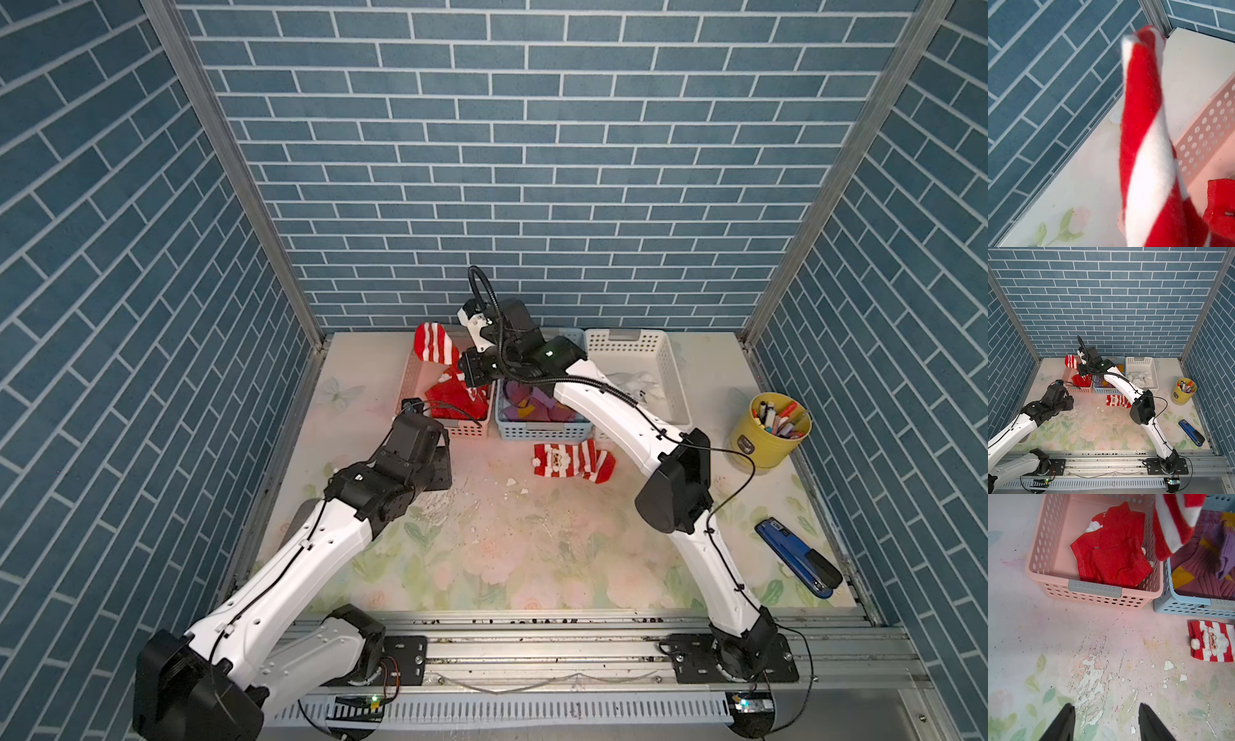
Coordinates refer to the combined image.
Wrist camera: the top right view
Which lies at a shorter distance from the camera: the red-and-white striped sock @ [1148, 170] or point [1231, 12]? Tell me briefly. The red-and-white striped sock @ [1148, 170] is closest.
Which lies at a shorter distance from the camera: point [1219, 104] or point [1079, 200]? Tell me briefly. Point [1219, 104] is closest.
Which lies at a shorter distance from the camera: point [1222, 102] or point [1128, 77]? Tell me briefly. Point [1128, 77] is closest.
Which lies at a shorter distance from the camera: point [996, 18] or point [1195, 123]? Tell me briefly. Point [1195, 123] is closest.
